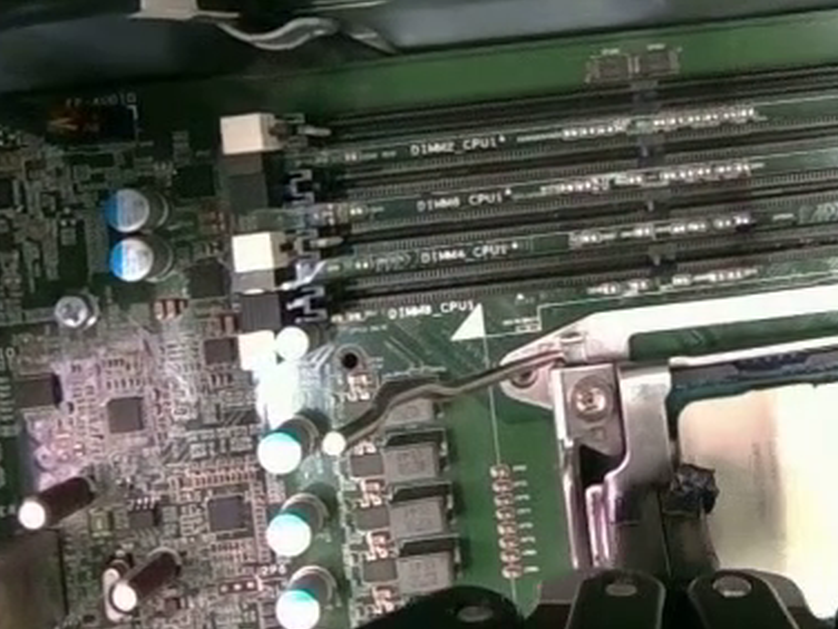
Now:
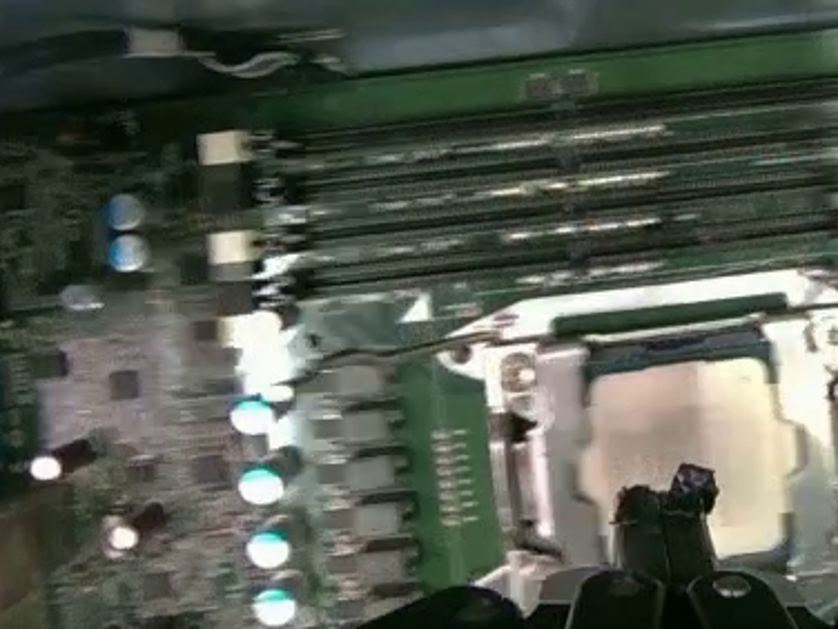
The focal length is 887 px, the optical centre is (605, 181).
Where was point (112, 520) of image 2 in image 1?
[113, 574]
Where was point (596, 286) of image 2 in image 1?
[680, 297]
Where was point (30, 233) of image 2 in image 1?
[15, 235]
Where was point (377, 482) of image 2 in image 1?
[424, 528]
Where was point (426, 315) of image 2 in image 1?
[482, 331]
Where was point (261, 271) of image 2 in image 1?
[290, 280]
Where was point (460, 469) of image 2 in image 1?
[521, 511]
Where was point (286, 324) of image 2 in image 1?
[318, 343]
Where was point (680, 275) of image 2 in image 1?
[778, 284]
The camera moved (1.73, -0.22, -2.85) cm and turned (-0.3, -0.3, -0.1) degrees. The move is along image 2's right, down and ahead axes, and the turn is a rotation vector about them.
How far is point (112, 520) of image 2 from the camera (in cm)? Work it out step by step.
In image 1: (113, 574)
Lens distortion: small
Corrected for the turn = (113, 574) rotated by (0.3, 0.3, 0.1) degrees = (119, 566)
Disparity in y = 566 - 520 = 46 px
Pixels from centre = 566 - 181 = 385 px
Depth = (focal length * move down - pixels from centre * move ahead) / disparity = (887 * (-0.22) - 385 * (-2.85)) / 46 = (-195.14 - (-1097.25)) / 46 = 902.11 / 46 = 19.6 cm
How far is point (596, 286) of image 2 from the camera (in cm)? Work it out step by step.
In image 1: (680, 297)
Lens distortion: small
Corrected for the turn = (680, 297) rotated by (0.3, 0.3, 0.1) degrees = (684, 292)
Disparity in x = 684 - 596 = 88 px
Pixels from centre = 684 - 605 = 79 px
Depth = (focal length * move right - pixels from centre * move ahead) / disparity = (887 * 1.73 - 79 * (-2.85)) / 88 = (1534.51 - (-225.15)) / 88 = 1759.66 / 88 = 20.0 cm
